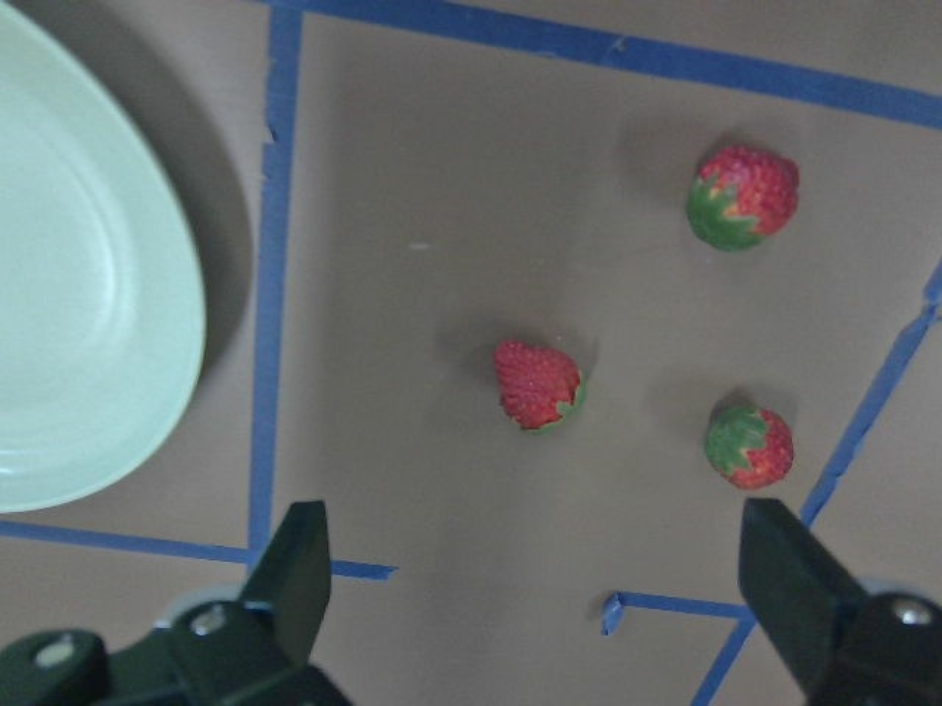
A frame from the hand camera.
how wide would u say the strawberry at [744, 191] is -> About 3.0 centimeters.
